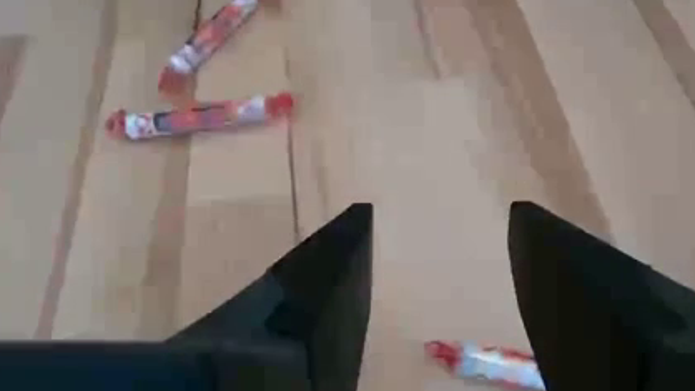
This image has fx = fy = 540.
Prompt: gripper to the candy at (494, 365): go left or go right?
A) left
B) right
Response: B

Prompt: Is the candy at (494, 365) beyond where the jaws end up after a 0.09 m advance along their pointing direction?
A) Yes
B) No
Response: B

Prompt: Gripper frame: the candy at (494, 365)'s up/down offset from the tool axis?
A) up: 0.086 m
B) down: 0.086 m
Response: B

